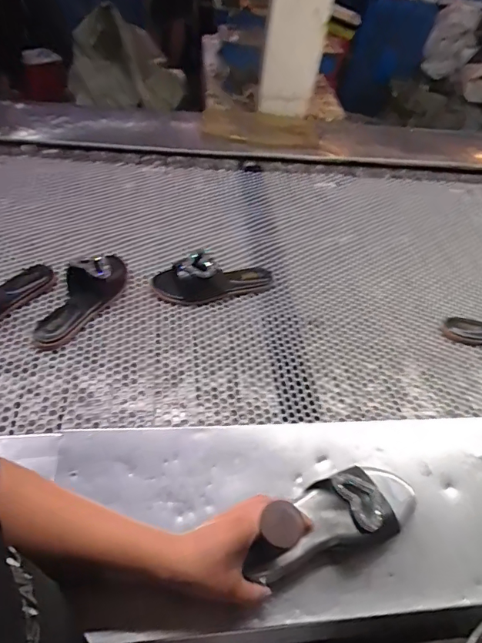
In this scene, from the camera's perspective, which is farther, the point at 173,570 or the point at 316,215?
the point at 316,215

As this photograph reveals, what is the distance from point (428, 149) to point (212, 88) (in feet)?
2.469

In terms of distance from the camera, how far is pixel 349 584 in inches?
19.89

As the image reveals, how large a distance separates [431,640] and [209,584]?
27.6 centimetres

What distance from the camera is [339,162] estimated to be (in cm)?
125.9

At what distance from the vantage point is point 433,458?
62.3 centimetres

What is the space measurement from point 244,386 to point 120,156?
2.772ft

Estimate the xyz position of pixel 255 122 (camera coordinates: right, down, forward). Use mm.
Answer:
(43, -607, 1319)

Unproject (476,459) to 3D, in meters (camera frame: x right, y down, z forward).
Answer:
(0.347, 0.203, 0.639)

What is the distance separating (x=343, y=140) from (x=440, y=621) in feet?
4.095

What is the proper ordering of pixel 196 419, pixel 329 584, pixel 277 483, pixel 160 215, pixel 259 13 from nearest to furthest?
pixel 329 584, pixel 277 483, pixel 196 419, pixel 160 215, pixel 259 13

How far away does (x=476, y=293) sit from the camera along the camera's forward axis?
94.6 cm

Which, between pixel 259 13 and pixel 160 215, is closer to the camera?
pixel 160 215

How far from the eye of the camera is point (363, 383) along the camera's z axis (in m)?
0.752

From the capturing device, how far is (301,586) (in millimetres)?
496

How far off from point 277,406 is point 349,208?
66.7cm

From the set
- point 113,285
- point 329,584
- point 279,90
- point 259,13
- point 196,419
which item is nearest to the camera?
point 329,584

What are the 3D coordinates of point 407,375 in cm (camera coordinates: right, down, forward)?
(29.8, 9.7, 77.4)

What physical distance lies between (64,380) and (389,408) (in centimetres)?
52.8

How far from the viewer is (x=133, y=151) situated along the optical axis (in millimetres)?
1262

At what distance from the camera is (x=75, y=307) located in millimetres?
782

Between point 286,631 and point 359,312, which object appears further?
point 359,312

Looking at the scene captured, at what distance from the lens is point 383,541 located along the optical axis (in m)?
0.537
